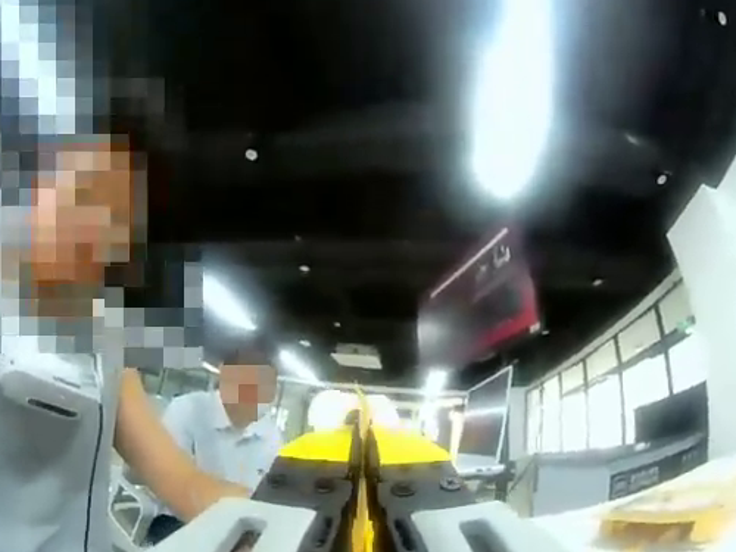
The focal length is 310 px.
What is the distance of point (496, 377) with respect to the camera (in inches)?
32.86

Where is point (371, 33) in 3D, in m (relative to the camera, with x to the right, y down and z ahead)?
(0.020, -1.447, 1.439)

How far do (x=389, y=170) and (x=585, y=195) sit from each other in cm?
177.2

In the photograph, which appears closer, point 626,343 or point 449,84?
point 449,84

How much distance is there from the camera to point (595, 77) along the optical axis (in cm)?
137.2

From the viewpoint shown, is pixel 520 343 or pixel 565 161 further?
pixel 565 161

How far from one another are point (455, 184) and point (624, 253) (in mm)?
2313

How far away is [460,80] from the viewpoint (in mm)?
1657

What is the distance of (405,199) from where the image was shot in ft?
8.26

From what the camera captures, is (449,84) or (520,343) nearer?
(520,343)

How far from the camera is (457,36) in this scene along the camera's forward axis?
4.573 feet

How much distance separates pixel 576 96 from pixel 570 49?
377mm

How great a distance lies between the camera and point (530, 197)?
7.757 ft

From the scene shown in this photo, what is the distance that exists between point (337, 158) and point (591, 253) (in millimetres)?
2777

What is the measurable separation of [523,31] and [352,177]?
65.86 inches

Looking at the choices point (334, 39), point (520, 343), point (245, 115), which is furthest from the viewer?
point (245, 115)

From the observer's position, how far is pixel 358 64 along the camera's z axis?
1.63m

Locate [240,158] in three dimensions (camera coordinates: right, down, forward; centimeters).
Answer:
(-104.0, -96.5, 227.1)

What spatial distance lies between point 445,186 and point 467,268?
5.028 feet

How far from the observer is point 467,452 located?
807 mm

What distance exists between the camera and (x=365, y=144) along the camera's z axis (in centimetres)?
214.1

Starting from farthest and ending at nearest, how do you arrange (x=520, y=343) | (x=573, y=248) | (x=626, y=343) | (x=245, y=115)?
(x=626, y=343)
(x=573, y=248)
(x=245, y=115)
(x=520, y=343)

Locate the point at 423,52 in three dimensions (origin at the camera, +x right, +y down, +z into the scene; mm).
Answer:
(335, -1371, 1526)
